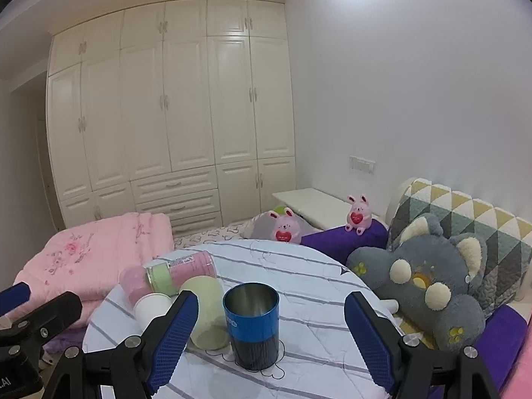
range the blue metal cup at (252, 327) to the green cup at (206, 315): 3.7 in
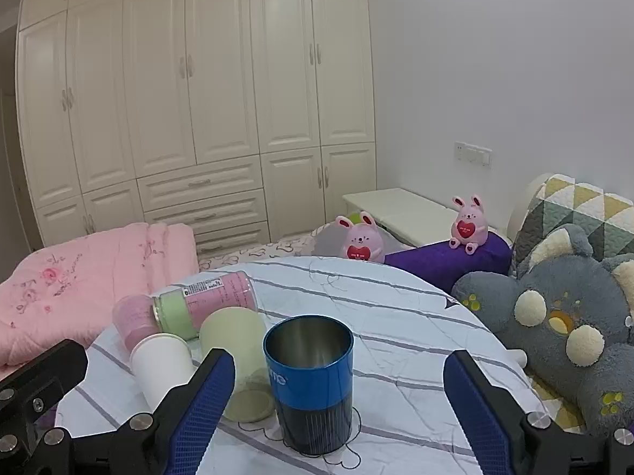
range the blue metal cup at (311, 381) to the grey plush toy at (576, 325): 26.8 in
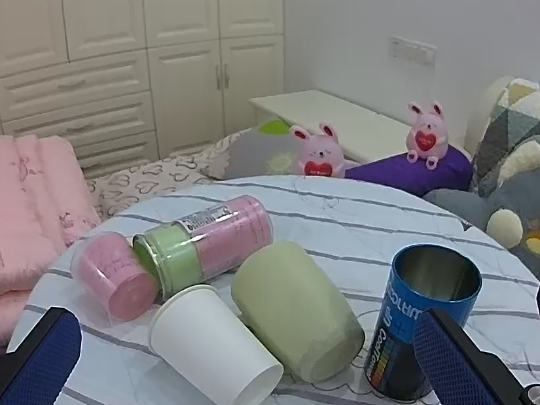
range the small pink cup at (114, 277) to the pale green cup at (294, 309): 6.4 in
